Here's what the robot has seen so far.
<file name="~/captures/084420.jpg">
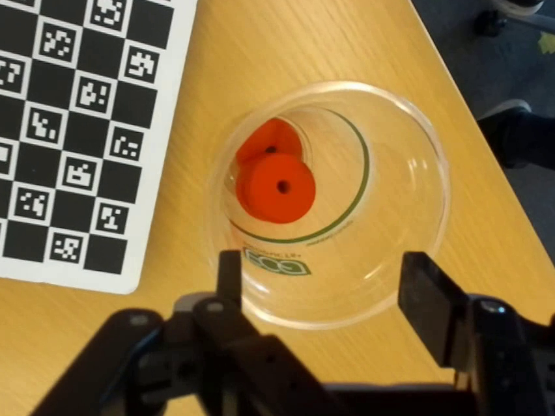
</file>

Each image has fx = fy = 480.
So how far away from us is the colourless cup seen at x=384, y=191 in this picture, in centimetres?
21.5
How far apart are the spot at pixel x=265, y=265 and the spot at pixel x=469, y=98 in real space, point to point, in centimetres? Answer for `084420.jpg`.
137.9
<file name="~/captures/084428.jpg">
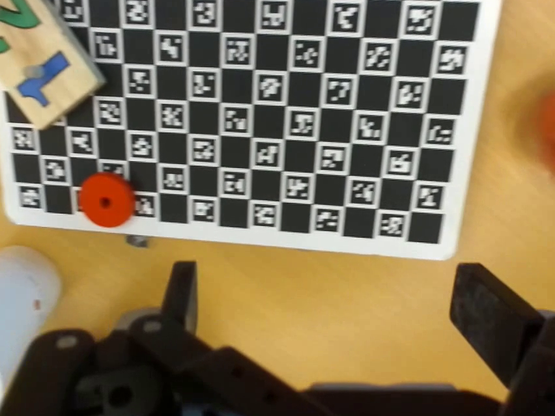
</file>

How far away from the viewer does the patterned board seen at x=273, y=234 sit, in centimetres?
31.2
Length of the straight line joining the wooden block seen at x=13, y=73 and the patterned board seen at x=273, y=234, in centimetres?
18.7
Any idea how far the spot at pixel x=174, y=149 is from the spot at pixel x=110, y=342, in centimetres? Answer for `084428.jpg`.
19.9
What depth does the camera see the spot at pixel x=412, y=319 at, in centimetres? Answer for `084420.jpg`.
16.1
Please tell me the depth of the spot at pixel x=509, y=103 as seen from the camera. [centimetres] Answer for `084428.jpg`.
29.6
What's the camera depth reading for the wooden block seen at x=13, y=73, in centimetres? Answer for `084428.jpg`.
27.4
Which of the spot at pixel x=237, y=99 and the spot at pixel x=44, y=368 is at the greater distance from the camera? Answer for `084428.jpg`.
spot at pixel x=237, y=99
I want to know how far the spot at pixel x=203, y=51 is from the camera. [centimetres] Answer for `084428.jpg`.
27.9
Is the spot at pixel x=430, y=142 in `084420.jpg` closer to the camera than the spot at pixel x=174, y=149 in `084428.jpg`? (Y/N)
Y
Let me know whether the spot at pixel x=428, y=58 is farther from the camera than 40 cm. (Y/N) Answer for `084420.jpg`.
N
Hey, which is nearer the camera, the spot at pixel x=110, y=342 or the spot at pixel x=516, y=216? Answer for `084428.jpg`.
spot at pixel x=110, y=342
